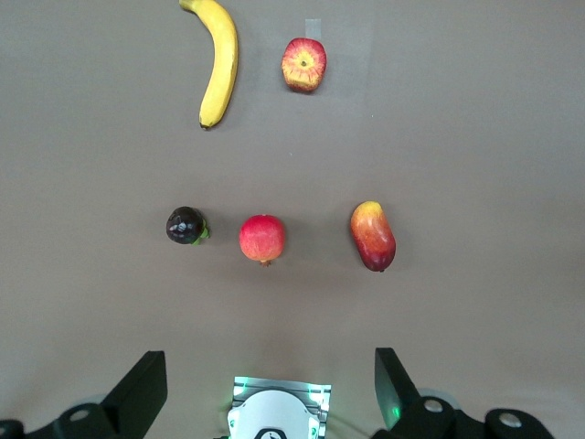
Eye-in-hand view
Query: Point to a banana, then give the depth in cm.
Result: <217, 64>, 52.5 cm
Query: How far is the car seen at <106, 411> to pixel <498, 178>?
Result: I don't see any car in this image.
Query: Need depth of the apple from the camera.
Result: 50.2 cm
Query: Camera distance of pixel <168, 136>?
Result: 58.6 cm
